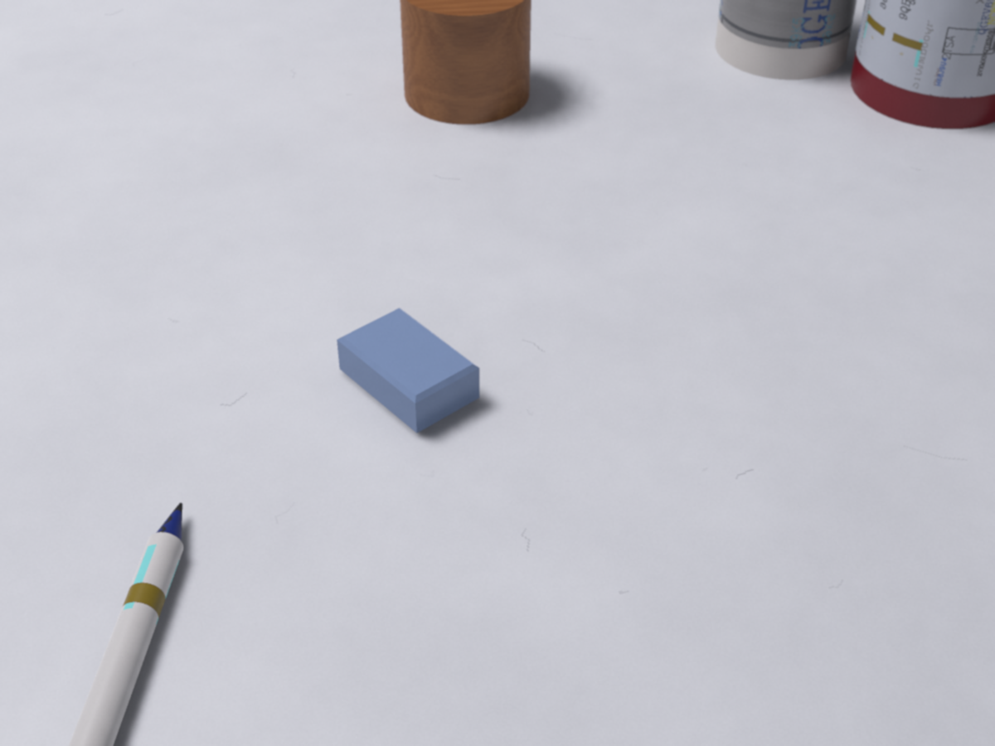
<question>Which of these is closer to the viewer: point column 127, row 637 or the block at column 409, row 369?</question>
<answer>point column 127, row 637</answer>
<question>distance camera point column 928, row 235</question>
<answer>~19.8 inches</answer>
<question>Which is closer to the camera if you compare point column 90, row 719 and point column 847, row 111?</question>
<answer>point column 90, row 719</answer>
<question>Point column 473, row 366: less than 9 inches from camera? Yes or no?</question>
<answer>no</answer>
<question>Is point column 488, row 455 nearer the camera than point column 417, row 275, or is it the reverse?</question>
<answer>point column 488, row 455</answer>
<question>Give the 3D distance separating the block at column 409, row 369 and point column 473, row 366.</question>
<answer>~0.8 inches</answer>
